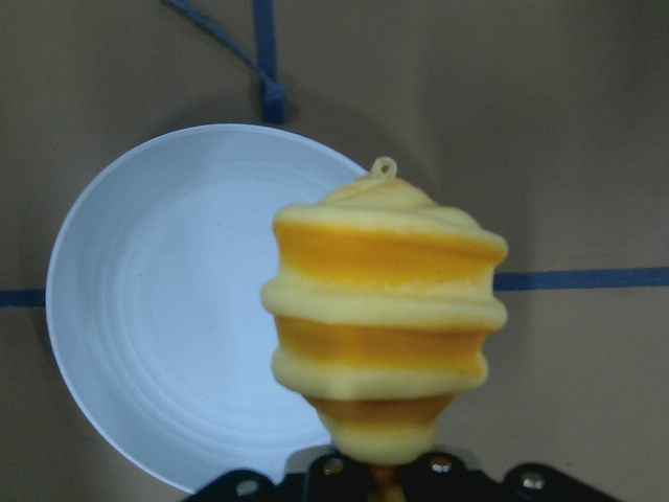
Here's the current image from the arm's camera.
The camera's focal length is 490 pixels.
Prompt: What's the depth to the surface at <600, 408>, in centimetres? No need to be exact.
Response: 27 cm

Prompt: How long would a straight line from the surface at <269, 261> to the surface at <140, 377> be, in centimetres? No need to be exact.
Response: 10 cm

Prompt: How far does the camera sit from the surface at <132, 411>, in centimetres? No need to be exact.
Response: 27 cm

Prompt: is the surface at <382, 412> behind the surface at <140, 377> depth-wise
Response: no

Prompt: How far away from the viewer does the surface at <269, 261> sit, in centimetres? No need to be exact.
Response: 26 cm

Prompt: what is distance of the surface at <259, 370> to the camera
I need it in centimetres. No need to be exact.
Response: 27 cm

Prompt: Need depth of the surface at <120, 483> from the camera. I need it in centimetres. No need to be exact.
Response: 30 cm

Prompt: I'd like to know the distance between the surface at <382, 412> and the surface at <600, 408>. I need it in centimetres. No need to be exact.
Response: 22 cm

